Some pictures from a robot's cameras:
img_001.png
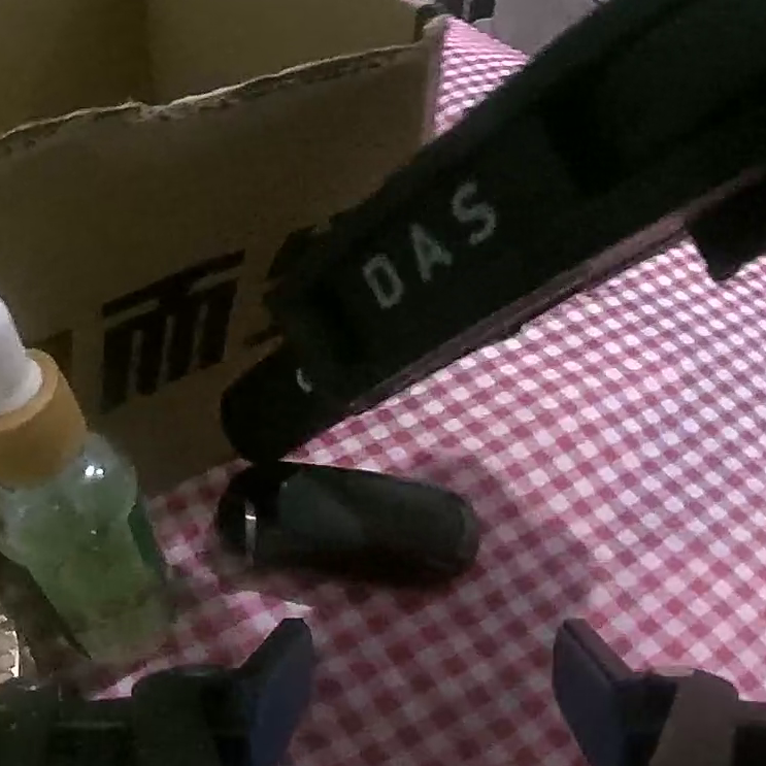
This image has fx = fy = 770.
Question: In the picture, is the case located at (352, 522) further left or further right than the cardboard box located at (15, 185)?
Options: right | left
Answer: right

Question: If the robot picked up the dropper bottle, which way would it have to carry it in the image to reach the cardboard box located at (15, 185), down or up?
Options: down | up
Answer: up

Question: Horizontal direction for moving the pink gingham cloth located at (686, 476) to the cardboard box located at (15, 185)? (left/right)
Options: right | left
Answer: left

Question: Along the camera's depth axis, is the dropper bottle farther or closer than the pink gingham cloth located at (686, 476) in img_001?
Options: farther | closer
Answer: closer

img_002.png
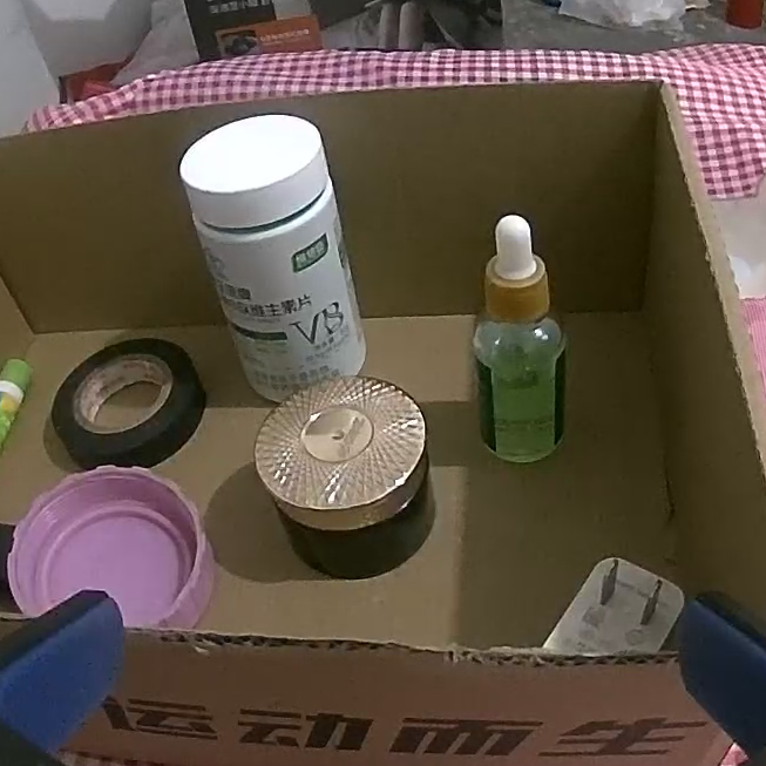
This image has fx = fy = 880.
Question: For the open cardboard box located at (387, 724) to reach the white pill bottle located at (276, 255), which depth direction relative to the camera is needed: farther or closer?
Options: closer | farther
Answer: farther

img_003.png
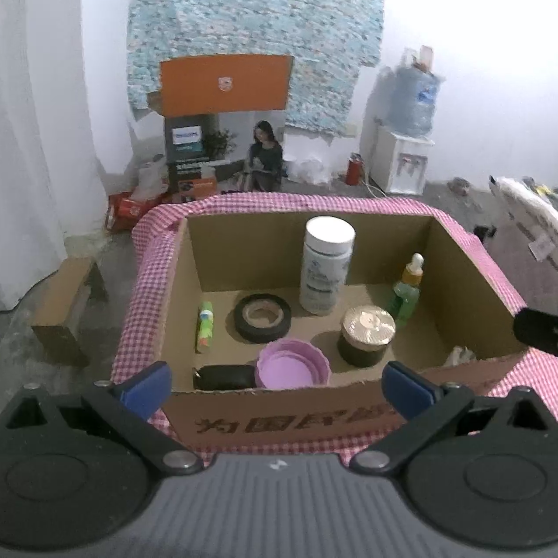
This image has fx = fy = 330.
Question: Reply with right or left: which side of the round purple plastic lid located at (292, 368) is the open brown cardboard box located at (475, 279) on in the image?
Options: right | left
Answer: right

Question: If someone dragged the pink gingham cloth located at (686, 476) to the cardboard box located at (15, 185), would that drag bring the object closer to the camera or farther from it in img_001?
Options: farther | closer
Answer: closer

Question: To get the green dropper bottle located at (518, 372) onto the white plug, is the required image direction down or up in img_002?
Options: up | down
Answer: down

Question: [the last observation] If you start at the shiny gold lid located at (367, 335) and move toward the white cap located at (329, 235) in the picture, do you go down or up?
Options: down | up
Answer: up

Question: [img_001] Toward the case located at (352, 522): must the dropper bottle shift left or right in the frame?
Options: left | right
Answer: right

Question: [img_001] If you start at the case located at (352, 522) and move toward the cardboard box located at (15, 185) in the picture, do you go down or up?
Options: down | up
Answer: up

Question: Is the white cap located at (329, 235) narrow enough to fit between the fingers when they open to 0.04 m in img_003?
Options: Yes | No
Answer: No

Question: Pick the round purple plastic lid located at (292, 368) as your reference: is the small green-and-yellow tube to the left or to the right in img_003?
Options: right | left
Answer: left

